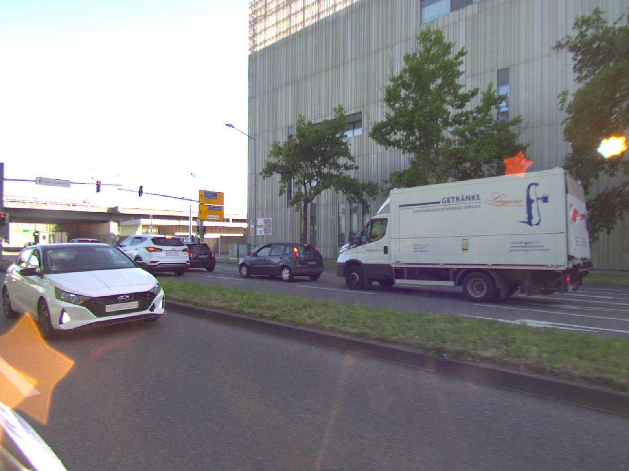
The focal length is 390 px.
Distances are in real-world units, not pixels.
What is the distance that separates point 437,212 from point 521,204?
198 cm

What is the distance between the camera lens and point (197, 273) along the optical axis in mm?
20645

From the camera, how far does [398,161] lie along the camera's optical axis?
3012 cm

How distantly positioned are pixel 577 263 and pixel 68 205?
7054 cm

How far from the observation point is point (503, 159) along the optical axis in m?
17.6

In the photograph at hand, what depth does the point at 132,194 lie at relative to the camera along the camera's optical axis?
31410mm

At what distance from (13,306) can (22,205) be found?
65.3 metres

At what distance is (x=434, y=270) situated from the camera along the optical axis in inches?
415

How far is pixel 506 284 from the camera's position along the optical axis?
8979mm

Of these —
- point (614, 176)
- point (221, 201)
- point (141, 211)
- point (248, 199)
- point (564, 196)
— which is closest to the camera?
point (564, 196)

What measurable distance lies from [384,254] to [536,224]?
403 cm

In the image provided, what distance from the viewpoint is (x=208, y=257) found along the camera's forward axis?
1976cm

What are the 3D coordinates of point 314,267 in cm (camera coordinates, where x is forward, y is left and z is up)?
(1451, 0, -116)

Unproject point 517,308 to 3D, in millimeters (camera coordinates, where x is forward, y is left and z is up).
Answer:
(8364, -4436, -1556)

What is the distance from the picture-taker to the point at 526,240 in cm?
838

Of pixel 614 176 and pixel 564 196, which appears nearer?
pixel 564 196

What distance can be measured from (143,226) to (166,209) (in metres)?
12.1

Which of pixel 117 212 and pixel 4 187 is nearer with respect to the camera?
pixel 4 187

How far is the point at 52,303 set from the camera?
657 cm

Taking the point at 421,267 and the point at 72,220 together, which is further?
the point at 72,220

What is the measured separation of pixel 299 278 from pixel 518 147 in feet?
37.8

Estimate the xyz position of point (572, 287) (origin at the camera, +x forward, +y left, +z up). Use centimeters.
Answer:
(792, -536, -105)

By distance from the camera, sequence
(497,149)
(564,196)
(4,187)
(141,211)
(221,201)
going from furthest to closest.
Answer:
(141,211) → (221,201) → (4,187) → (497,149) → (564,196)
